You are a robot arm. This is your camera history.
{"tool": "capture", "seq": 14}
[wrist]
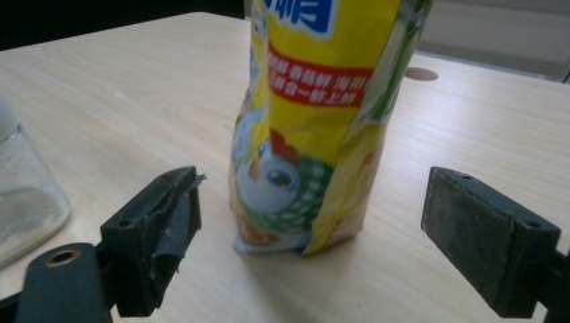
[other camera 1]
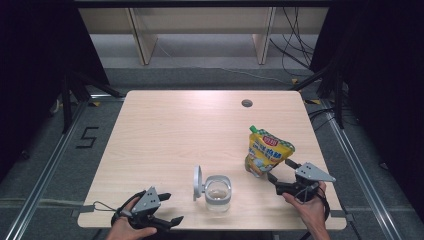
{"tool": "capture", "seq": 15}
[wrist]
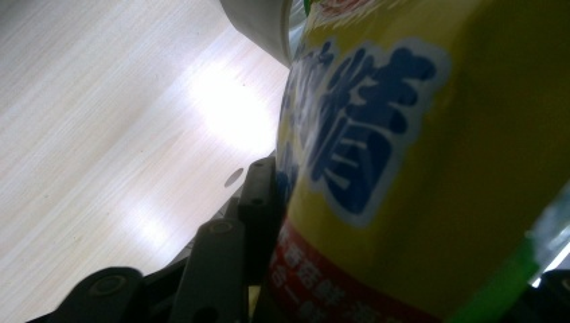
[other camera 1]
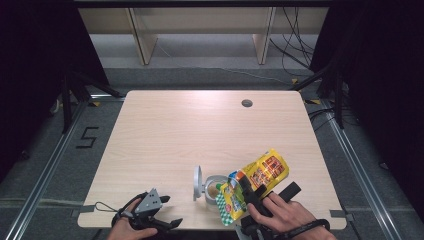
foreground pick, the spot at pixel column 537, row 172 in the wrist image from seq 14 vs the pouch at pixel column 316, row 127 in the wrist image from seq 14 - The pouch at pixel column 316, row 127 in the wrist image from seq 14
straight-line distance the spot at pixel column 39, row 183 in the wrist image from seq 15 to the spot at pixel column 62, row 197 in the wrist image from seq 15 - 3.2 cm
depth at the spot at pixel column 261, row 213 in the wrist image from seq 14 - 12.9 cm
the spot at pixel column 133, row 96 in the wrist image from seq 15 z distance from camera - 22.8 cm
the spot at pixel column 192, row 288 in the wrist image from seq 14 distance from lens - 15.7 cm
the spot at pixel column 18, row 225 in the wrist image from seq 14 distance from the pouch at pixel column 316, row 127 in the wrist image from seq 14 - 17.4 cm
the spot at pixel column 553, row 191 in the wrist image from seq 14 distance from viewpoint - 21.1 cm
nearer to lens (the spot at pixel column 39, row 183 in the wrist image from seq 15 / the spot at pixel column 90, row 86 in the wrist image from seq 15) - The spot at pixel column 90, row 86 in the wrist image from seq 15
